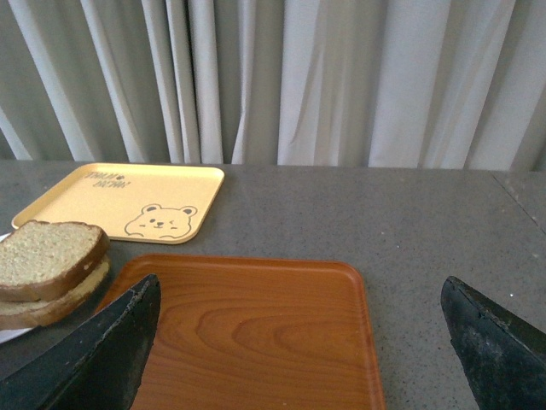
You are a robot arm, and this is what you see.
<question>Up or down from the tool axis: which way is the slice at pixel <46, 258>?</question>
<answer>Down.</answer>
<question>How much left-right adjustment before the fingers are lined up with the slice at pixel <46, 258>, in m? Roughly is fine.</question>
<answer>Left by 0.25 m.</answer>
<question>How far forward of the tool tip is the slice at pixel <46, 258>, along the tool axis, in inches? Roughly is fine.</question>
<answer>8 in.</answer>
